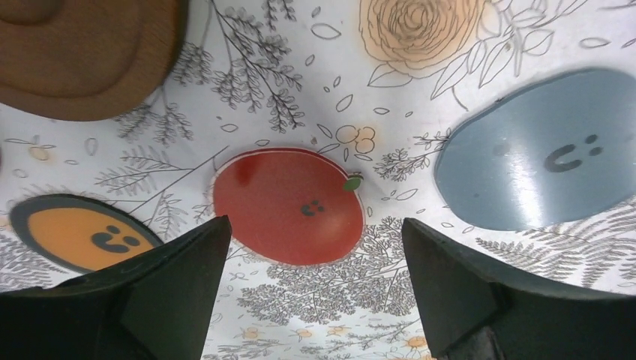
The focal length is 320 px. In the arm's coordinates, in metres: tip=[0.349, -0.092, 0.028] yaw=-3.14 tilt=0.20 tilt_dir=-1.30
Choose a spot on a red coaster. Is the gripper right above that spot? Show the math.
Red coaster: pixel (297, 215)
Going straight down, the gripper lands at: (316, 200)
Offset right in the image ~ -0.010 m
Offset up in the image ~ -0.011 m
Image right, in the arm's axes = (cos(yaw), sin(yaw)) = (cos(-3.14), sin(-3.14)) = (-1.000, -0.002)
Image up, in the arm's axes = (-sin(yaw), cos(yaw)) = (0.002, -1.000)
Move = offset right * image right + offset up * image up = -0.010 * (-1.000, -0.002) + (-0.011) * (0.002, -1.000) = (0.010, 0.011) m
New position = tip + move = (0.349, -0.092) + (0.010, 0.011) = (0.359, -0.081) m
Distance to move = sqrt(0.010**2 + 0.011**2) = 0.015 m
Lined up (within 0.02 m)? 0.015 < 0.02, so yes
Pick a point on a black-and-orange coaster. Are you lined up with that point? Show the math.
Black-and-orange coaster: pixel (78, 232)
Going straight down, the gripper lands at: (316, 200)
Offset right in the image ~ -0.143 m
Offset up in the image ~ -0.034 m
Image right, in the arm's axes = (cos(yaw), sin(yaw)) = (cos(-3.14), sin(-3.14)) = (-1.000, -0.002)
Image up, in the arm's axes = (-sin(yaw), cos(yaw)) = (0.002, -1.000)
Move = offset right * image right + offset up * image up = -0.143 * (-1.000, -0.002) + (-0.034) * (0.002, -1.000) = (0.143, 0.034) m
New position = tip + move = (0.349, -0.092) + (0.143, 0.034) = (0.492, -0.058) m
Distance to move = sqrt(0.143**2 + 0.034**2) = 0.147 m
Lined up (within 0.02 m)? 0.147 >= 0.02, so no
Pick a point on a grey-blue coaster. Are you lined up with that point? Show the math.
Grey-blue coaster: pixel (535, 168)
Going straight down, the gripper lands at: (316, 200)
Offset right in the image ~ 0.096 m
Offset up in the image ~ 0.027 m
Image right, in the arm's axes = (cos(yaw), sin(yaw)) = (cos(-3.14), sin(-3.14)) = (-1.000, -0.002)
Image up, in the arm's axes = (-sin(yaw), cos(yaw)) = (0.002, -1.000)
Move = offset right * image right + offset up * image up = 0.096 * (-1.000, -0.002) + 0.027 * (0.002, -1.000) = (-0.096, -0.027) m
New position = tip + move = (0.349, -0.092) + (-0.096, -0.027) = (0.253, -0.119) m
Distance to move = sqrt((-0.096)**2 + (-0.027)**2) = 0.100 m
Lined up (within 0.02 m)? 0.100 >= 0.02, so no
